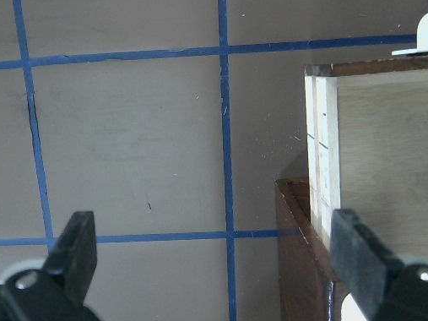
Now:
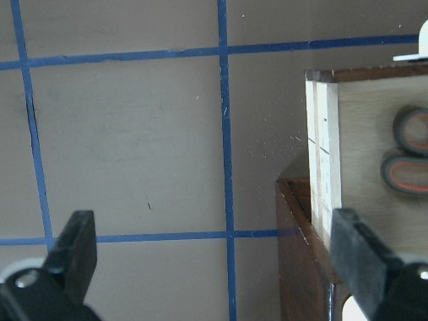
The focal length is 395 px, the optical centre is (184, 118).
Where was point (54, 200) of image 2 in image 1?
[54, 200]
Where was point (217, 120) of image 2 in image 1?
[217, 119]
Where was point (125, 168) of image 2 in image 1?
[125, 167]
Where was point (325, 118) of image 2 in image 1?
[324, 113]
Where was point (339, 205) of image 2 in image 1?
[338, 202]
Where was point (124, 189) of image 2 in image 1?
[124, 189]
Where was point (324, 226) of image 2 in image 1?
[323, 225]
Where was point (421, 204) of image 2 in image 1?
[421, 200]
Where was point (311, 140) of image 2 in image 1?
[310, 136]
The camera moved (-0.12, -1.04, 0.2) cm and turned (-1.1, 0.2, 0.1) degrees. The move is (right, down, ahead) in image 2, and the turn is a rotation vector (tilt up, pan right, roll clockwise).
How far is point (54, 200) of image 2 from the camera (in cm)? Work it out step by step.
Same point in image 1: (54, 200)
Lens distortion: small
With the camera's turn undone = (54, 200) rotated by (1.1, -0.2, -0.1) degrees = (53, 192)
Parallax in y = 192 - 200 = -8 px, too small to triangulate
Depth ≈ 51.4 cm
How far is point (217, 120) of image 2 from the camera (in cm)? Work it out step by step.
Same point in image 1: (217, 119)
Lens distortion: small
With the camera's turn undone = (217, 119) rotated by (1.1, -0.2, -0.1) degrees = (216, 111)
Parallax in y = 111 - 120 = -9 px, too small to triangulate
Depth ≈ 48.4 cm
